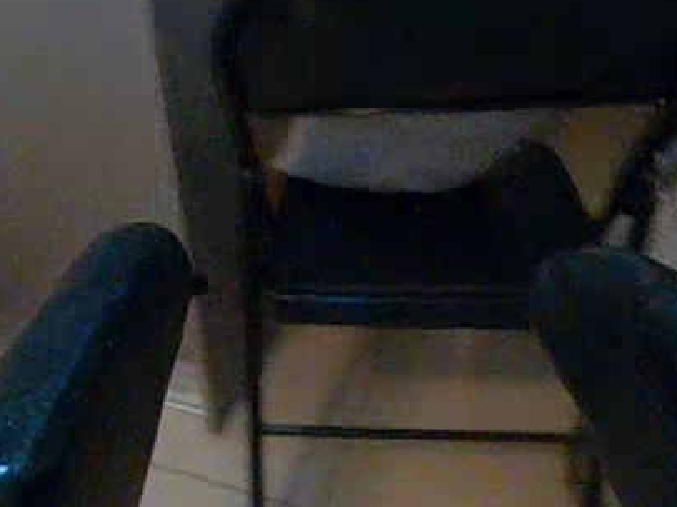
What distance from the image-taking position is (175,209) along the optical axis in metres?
0.81

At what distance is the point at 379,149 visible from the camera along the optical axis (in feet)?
2.52

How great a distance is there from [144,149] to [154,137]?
2.8 cm

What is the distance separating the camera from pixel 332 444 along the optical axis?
3.269 feet

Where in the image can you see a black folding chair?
[432, 240]

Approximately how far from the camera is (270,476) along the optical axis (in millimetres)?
955

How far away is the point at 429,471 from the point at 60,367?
3.133 feet

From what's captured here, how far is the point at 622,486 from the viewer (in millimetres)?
84

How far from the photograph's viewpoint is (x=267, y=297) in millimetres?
714

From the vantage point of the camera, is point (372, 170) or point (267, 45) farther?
point (372, 170)

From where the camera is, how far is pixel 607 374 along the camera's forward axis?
0.09 meters

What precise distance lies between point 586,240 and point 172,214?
0.48 metres

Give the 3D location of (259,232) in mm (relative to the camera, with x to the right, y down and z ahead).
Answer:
(-87, -23, 734)

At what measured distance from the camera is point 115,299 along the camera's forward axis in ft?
0.25

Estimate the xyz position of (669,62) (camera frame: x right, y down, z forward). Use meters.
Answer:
(0.281, -0.163, 0.573)

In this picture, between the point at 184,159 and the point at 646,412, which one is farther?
the point at 184,159

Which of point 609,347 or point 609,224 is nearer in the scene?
point 609,347

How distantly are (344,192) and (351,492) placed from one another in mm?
412
